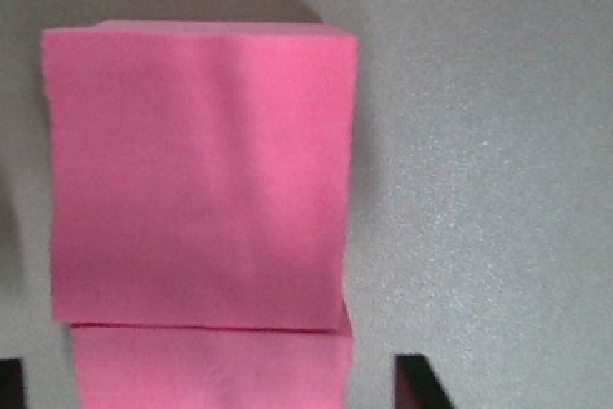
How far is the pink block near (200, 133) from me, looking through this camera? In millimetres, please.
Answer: 123 millimeters.
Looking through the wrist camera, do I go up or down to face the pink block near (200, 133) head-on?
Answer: Up.
